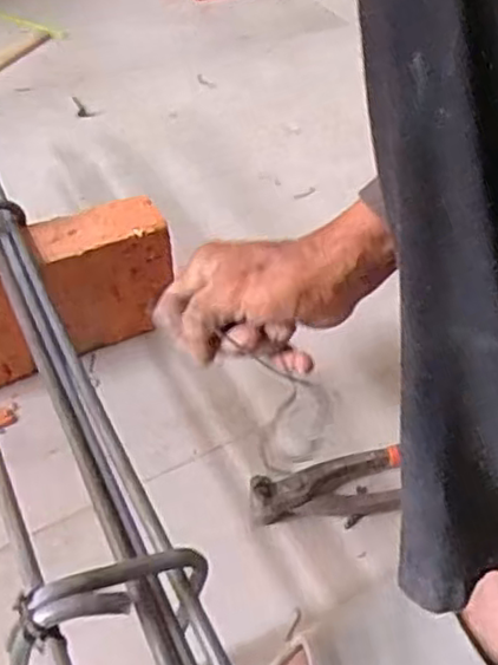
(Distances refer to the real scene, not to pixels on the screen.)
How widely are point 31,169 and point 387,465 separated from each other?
0.464 m

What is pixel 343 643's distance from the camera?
15.51 inches

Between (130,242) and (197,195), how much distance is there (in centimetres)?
21.2

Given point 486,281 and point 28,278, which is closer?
point 486,281

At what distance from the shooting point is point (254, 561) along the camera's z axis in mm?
490

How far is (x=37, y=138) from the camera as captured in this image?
0.806 metres

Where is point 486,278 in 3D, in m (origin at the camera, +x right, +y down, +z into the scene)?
(0.062, -0.014, 0.192)

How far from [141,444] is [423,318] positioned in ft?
1.209

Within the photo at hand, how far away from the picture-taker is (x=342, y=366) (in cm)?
58.2

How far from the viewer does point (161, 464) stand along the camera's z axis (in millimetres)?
539

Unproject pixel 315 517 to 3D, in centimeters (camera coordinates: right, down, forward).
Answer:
(4.4, 11.7, 50.6)

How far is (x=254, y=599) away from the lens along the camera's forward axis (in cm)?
47.1

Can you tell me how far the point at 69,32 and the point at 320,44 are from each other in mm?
352

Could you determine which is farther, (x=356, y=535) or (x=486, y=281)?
(x=356, y=535)

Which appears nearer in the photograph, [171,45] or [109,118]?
[109,118]

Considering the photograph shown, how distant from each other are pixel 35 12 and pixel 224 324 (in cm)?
81.4

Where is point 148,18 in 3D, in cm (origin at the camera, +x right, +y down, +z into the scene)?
(-15.2, -46.9, 111.3)

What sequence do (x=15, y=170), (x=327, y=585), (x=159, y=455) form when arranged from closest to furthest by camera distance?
1. (x=327, y=585)
2. (x=159, y=455)
3. (x=15, y=170)

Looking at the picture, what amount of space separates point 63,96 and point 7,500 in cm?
64.4

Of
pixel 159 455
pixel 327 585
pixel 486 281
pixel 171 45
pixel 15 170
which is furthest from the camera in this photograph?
pixel 171 45

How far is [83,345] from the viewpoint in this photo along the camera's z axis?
24.10 inches

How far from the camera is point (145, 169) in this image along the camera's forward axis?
0.793 meters

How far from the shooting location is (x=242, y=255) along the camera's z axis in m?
0.460
